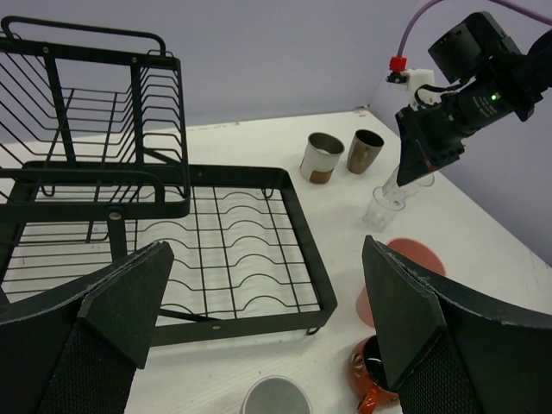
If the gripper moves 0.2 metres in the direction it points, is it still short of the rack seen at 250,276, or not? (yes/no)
no
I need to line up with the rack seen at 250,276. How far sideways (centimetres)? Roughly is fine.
Estimate: 4 centimetres left.
